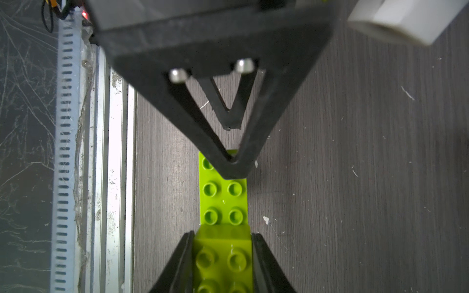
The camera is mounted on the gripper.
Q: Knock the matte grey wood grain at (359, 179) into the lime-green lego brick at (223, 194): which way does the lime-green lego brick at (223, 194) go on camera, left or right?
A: left
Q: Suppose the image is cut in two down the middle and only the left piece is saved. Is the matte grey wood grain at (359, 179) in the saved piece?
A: no
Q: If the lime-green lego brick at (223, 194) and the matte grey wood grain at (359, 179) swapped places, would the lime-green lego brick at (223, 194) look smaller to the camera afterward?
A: yes
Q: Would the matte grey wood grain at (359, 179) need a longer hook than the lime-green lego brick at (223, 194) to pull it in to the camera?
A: yes
